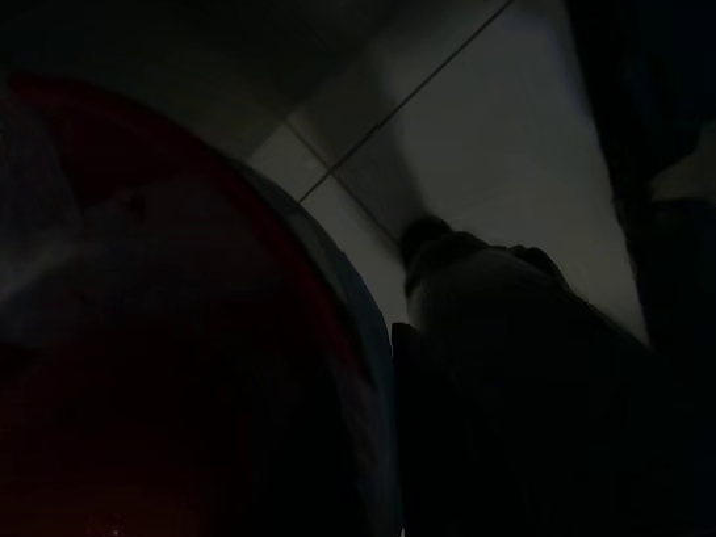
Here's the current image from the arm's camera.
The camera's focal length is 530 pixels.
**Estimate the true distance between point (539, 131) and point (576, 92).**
Approx. 5.6 centimeters.

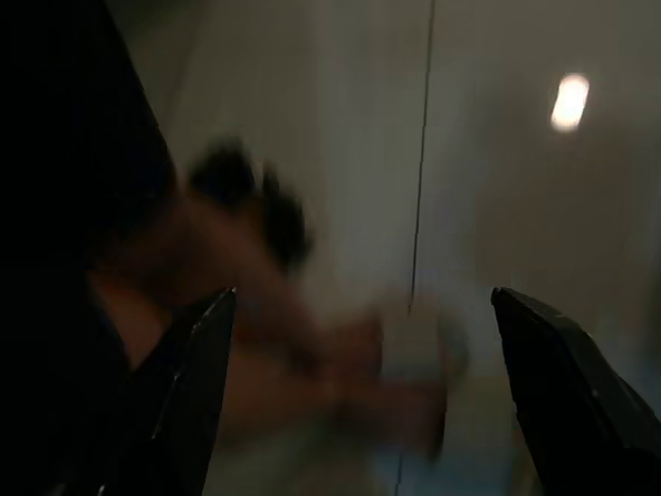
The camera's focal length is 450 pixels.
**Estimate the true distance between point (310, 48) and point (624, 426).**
Approx. 91.6 centimeters.

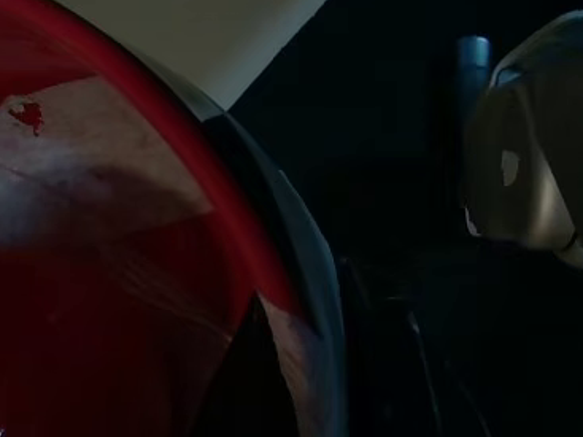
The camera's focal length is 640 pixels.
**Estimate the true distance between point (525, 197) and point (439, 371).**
Approx. 22.0 centimeters.

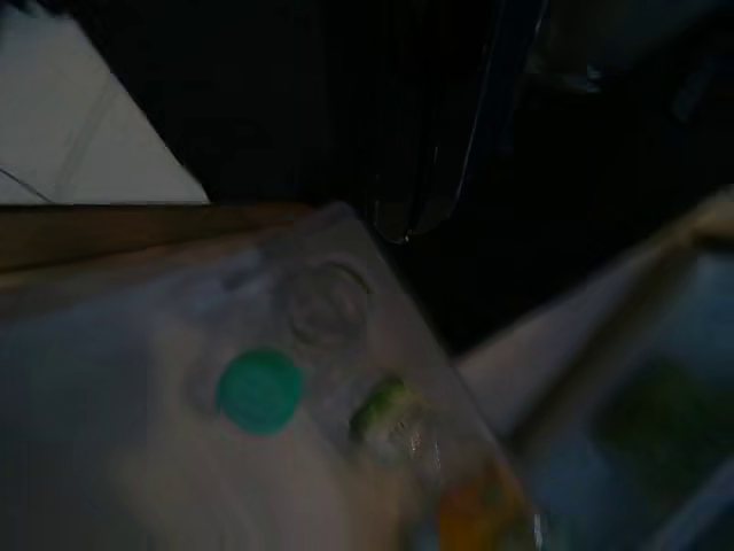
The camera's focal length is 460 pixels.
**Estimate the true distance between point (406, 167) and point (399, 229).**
Approx. 2.0 centimeters.

